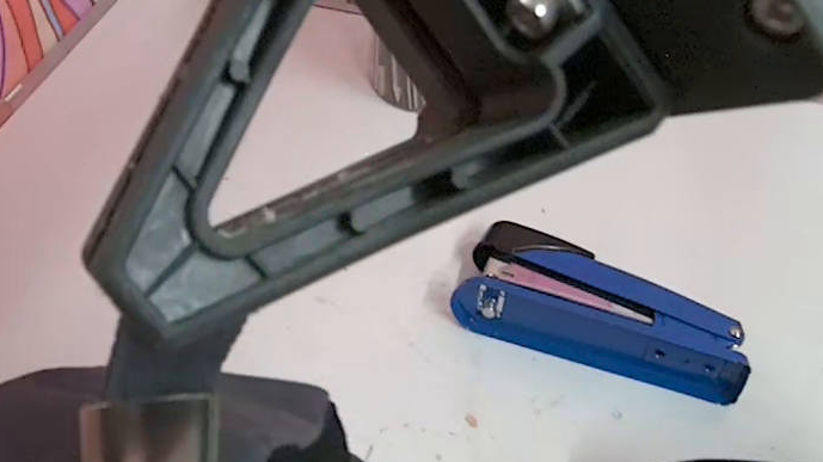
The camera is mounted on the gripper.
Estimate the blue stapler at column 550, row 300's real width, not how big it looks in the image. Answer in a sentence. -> The real width of the blue stapler at column 550, row 300 is roughly 5.2 centimetres.
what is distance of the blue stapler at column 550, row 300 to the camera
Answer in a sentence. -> The range from the camera to the blue stapler at column 550, row 300 is 44.0 centimetres.
